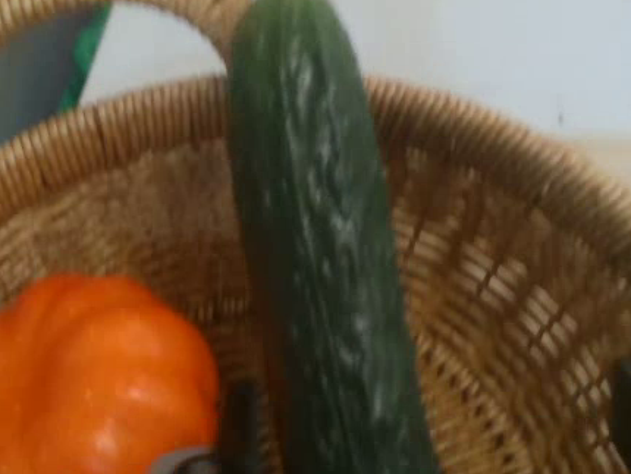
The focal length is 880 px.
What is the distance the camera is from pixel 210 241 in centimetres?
26.5

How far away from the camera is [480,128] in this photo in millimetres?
232

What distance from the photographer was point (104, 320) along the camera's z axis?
0.22 meters

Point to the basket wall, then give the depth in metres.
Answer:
(533, 283), 0.246 metres

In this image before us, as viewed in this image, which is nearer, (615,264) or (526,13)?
(615,264)

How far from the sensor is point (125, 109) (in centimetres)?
23.7

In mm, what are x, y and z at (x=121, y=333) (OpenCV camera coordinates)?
(-48, 24, 215)

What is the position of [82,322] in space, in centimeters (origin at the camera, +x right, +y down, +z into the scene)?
(-5.8, 2.1, 21.8)

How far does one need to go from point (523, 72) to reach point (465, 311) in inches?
4.61

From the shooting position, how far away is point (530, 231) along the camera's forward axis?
0.786 feet

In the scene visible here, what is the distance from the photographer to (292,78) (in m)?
0.16

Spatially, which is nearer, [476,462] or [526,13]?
[476,462]

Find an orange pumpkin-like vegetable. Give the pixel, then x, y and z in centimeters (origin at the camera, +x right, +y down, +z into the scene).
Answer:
(72, 401), at (-5.7, 3.9, 20.5)

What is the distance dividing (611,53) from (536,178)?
0.435 ft

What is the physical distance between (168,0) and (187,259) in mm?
81

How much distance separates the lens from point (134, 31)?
352 mm

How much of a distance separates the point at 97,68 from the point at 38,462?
18.7cm

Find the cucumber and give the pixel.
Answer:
(333, 326)

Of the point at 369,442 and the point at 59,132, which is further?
the point at 59,132

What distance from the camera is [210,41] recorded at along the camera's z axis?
8.85 inches
